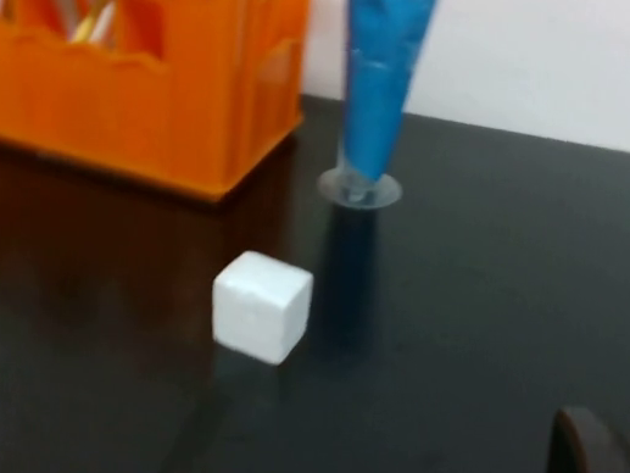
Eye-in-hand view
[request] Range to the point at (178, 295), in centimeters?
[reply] roughly 35.5 cm
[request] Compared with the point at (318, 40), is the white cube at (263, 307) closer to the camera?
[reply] yes
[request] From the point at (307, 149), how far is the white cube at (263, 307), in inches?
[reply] roughly 9.2 in
